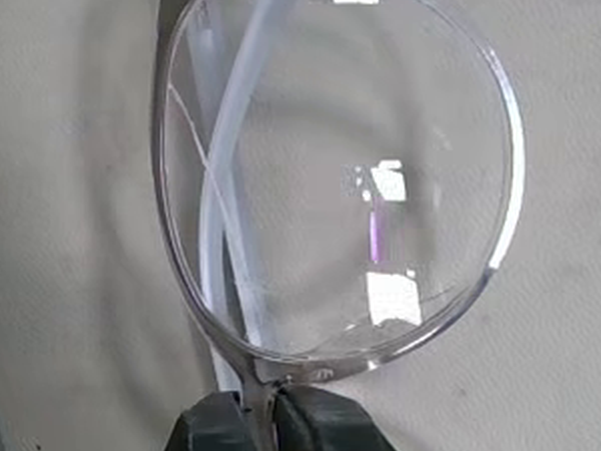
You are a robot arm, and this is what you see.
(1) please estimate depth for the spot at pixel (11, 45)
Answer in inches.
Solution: The depth is 4.4 inches.
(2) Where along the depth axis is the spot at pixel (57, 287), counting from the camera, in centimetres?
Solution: It's 11.1 centimetres away.
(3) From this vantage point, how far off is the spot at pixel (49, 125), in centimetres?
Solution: Its depth is about 11.3 centimetres.
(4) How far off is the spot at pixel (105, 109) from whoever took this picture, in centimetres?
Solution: About 11.4 centimetres from the camera.
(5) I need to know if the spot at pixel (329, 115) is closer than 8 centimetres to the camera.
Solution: no
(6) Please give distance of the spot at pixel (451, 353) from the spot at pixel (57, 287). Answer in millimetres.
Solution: It's about 58 millimetres.
